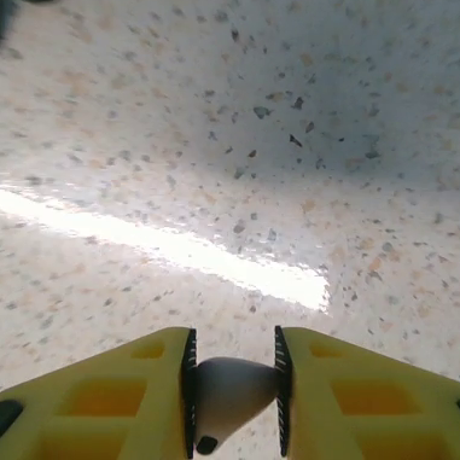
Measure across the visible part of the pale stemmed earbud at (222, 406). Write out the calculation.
True size ≈ 1.3 cm
Opposite edges: (196, 406), (267, 406)
Apparent size = 267 - 196 = 71 px
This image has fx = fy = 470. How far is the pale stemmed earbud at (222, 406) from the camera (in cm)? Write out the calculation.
Depth = focal length * true size / apparent size = 470 * 1.3 / 71 = 8.6 cm
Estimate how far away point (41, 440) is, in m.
0.057
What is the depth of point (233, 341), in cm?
15.0
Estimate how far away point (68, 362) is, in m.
0.160
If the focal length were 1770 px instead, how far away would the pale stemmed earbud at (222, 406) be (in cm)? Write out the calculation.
Depth = focal length * true size / apparent size = 1770 * 1.3 / 71 = 32.4 cm
